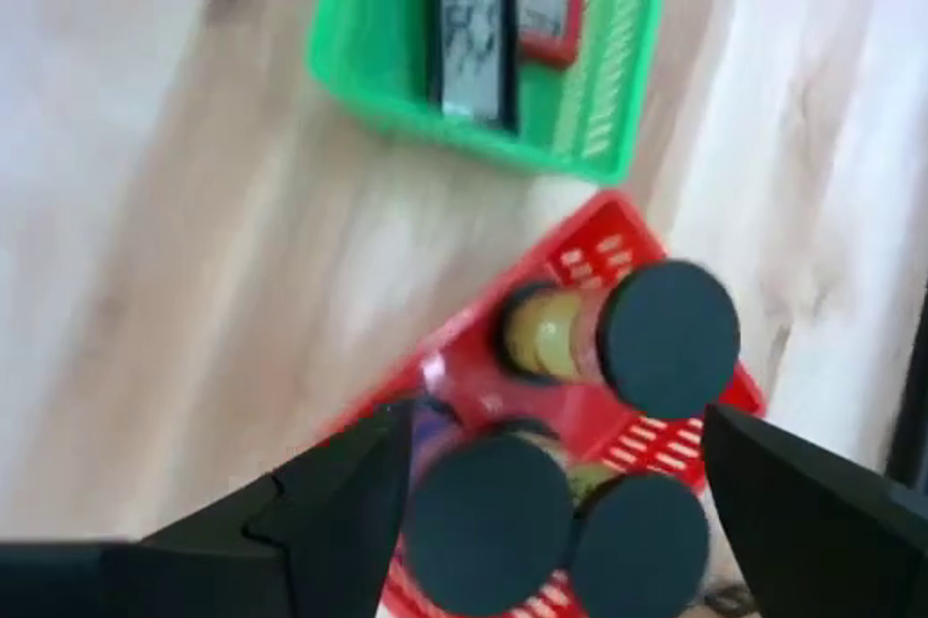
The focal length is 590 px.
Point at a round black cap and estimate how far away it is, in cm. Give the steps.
Location: (489, 507)
Endpoints: (423, 590), (552, 461)
Size in the image = √((552 - 423)² + (590 - 461)²) = 182 px
Actual size ≈ 4.4 cm
Distance = focal length × actual size / size in the image = 590 × 4.4 / 182 = 14.3 cm
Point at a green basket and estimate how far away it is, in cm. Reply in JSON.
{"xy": [581, 105], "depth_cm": 24.2}
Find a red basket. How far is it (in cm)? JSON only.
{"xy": [600, 244], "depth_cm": 23.0}
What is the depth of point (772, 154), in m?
0.308
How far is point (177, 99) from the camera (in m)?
0.211
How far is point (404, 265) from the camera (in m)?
0.240
